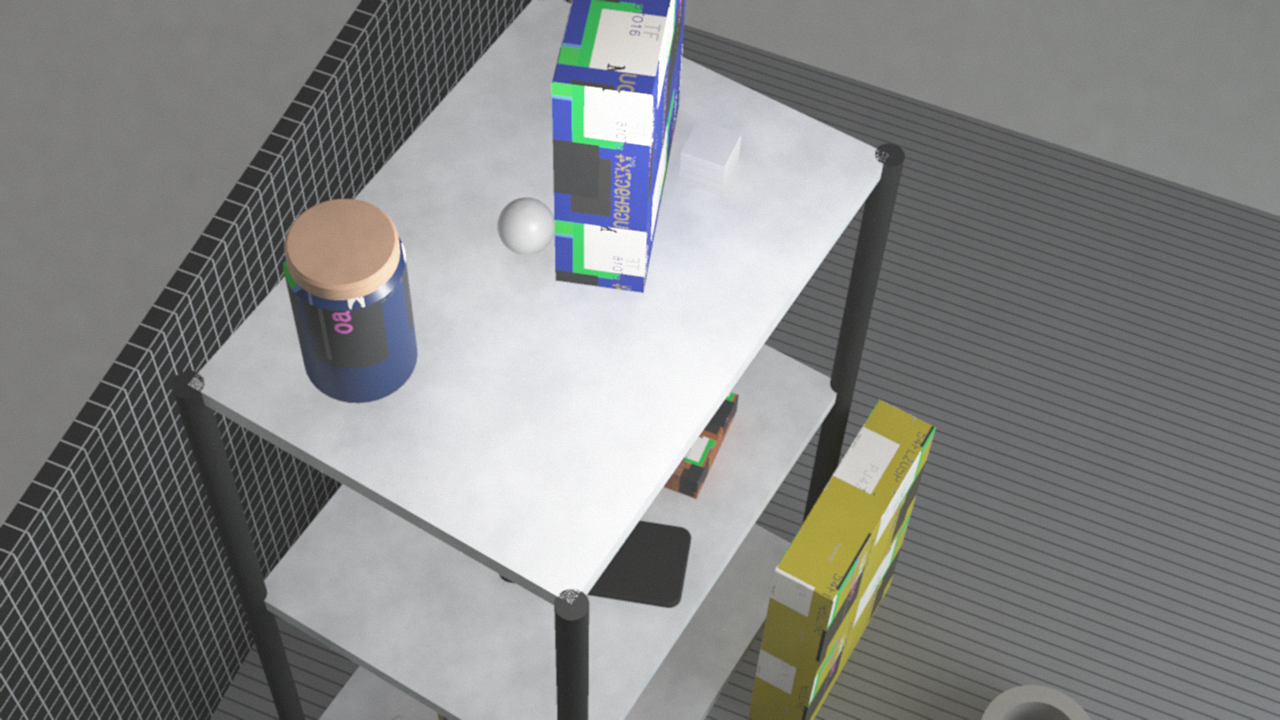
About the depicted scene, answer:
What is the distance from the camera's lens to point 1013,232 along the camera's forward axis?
2.167 meters

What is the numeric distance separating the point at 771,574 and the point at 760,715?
0.150 m

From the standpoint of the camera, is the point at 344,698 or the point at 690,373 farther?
the point at 344,698

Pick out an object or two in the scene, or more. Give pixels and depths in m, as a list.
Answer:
- jar (351,300): 1.183 m

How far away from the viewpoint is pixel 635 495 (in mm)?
1246

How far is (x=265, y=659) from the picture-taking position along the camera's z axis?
5.307 feet

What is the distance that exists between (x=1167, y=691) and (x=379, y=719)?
29.62 inches

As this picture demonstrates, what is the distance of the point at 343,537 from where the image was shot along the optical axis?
1.570 metres

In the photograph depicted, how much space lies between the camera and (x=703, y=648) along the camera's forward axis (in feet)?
6.101

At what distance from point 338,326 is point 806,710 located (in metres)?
0.737

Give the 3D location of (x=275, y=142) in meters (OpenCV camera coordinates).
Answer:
(-0.291, -0.173, 1.547)

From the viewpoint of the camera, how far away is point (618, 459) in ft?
4.136

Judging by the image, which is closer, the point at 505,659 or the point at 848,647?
the point at 505,659

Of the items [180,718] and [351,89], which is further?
[180,718]

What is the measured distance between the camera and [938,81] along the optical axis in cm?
350.8

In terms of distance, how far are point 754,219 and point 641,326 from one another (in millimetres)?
123

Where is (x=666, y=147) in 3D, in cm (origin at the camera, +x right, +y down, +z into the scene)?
(1.9, -14.8, 135.4)

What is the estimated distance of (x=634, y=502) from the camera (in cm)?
124.3
